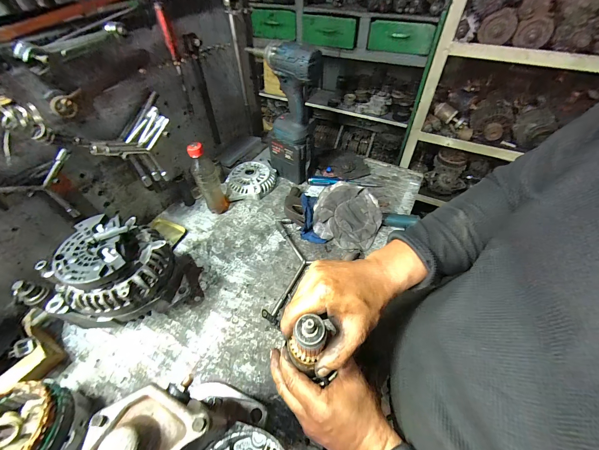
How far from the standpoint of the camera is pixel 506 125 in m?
0.971

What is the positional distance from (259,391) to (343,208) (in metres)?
0.397

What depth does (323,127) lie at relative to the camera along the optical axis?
1627mm

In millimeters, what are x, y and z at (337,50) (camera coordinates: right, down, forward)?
(178, -822, 1191)

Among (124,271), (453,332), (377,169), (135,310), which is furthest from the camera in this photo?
(377,169)

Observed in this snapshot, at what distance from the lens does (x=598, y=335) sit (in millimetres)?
158

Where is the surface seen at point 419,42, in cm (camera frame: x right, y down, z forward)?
(51.1, -77.7, 107.4)

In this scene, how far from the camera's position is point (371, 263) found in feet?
0.996

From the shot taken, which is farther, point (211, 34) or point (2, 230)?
point (211, 34)

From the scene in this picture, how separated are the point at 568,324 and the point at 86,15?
712 mm

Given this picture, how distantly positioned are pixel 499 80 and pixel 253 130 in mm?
1079

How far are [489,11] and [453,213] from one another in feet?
2.887

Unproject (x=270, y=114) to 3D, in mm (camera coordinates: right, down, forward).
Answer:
(-199, -753, 1712)

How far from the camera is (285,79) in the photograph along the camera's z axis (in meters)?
0.539

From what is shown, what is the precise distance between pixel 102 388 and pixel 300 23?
149.2cm

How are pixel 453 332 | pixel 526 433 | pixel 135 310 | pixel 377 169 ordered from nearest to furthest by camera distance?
pixel 526 433
pixel 453 332
pixel 135 310
pixel 377 169

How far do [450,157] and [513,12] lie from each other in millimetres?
597

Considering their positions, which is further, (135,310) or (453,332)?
(135,310)

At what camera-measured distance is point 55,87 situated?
397 mm

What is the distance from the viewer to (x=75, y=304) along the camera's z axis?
37.0 cm

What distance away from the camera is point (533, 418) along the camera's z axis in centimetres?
17.7

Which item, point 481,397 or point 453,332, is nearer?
point 481,397

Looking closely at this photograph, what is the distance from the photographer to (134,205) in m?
0.612
